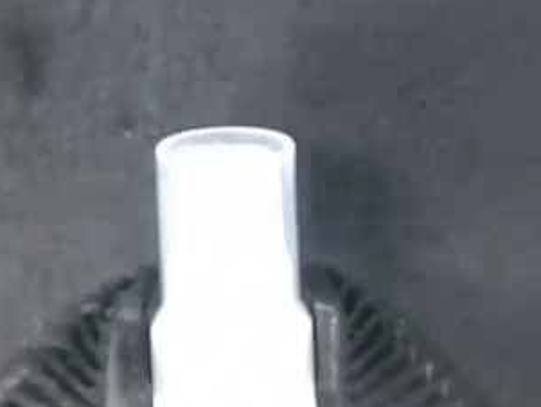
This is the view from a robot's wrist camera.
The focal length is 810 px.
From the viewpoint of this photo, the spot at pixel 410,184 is one hundred forty millimetres away.
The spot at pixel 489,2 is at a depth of one hundred twenty-five millimetres.
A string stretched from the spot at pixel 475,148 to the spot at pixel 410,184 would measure twelve millimetres.
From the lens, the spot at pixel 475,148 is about one hundred thirty-seven millimetres away.
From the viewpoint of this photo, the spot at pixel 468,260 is one hundred forty-six millimetres away.
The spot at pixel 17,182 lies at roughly one hundred thirty-eight millimetres from the camera.
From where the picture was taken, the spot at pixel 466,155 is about one hundred thirty-seven millimetres away.
